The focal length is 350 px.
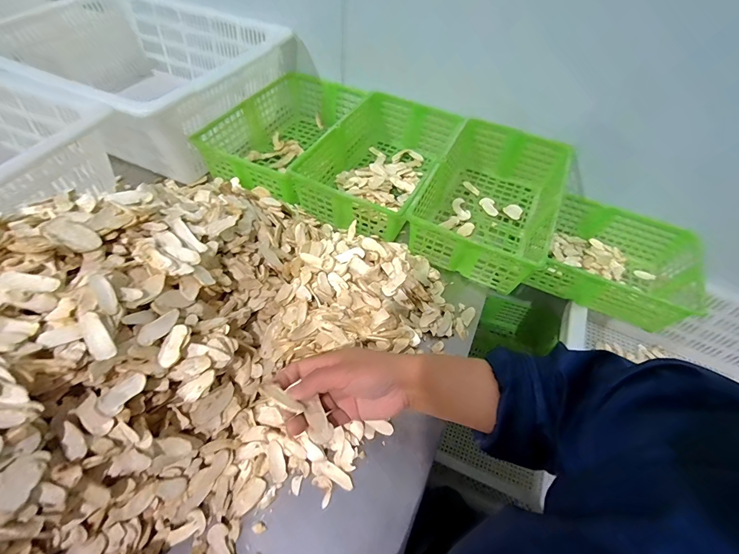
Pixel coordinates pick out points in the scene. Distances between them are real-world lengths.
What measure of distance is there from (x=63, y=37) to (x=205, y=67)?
1.027 feet

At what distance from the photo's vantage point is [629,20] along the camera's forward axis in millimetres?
483

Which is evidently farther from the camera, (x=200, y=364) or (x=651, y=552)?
(x=200, y=364)

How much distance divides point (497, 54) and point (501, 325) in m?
0.720

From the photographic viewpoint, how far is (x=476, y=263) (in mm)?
557

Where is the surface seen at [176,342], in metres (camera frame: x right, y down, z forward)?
(-0.202, 0.068, 0.364)

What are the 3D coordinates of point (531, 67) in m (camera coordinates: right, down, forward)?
(0.304, -0.394, 0.657)

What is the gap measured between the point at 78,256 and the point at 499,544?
1.493 feet

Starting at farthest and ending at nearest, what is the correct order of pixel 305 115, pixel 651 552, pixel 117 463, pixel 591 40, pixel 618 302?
pixel 305 115 > pixel 618 302 > pixel 591 40 > pixel 117 463 > pixel 651 552

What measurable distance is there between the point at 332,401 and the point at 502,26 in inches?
27.76

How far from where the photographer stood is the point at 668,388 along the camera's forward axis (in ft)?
0.934

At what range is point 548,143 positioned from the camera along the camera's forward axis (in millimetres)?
697

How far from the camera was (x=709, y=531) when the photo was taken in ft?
0.481

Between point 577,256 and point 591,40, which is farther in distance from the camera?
point 577,256

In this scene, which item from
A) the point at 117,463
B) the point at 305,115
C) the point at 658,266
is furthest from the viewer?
the point at 305,115

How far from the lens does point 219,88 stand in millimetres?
672

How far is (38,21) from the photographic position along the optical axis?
0.791m

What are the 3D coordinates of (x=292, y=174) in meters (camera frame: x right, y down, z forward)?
(-0.129, -0.172, 0.585)

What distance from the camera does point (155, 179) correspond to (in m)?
0.724

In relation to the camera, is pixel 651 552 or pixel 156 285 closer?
pixel 651 552

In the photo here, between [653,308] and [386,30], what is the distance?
79.5 centimetres

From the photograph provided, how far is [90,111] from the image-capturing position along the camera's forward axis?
54.0cm

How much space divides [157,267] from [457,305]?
41.9 cm
